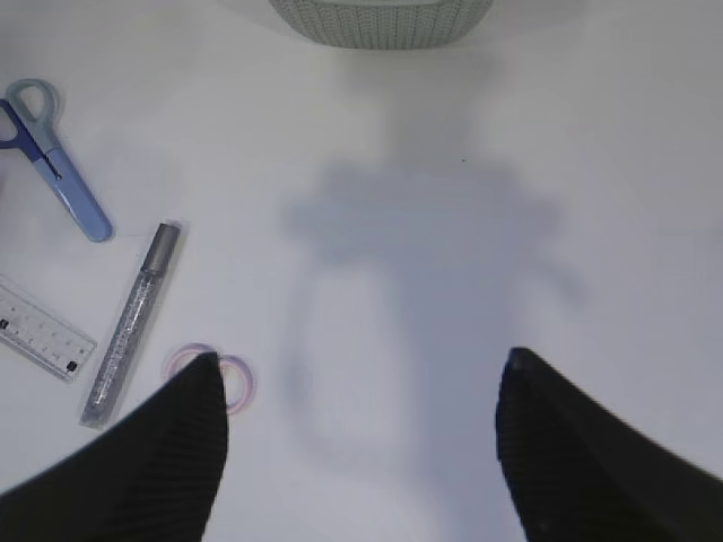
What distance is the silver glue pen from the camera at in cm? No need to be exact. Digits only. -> 34
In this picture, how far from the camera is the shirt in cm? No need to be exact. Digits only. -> not in frame
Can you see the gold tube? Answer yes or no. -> no
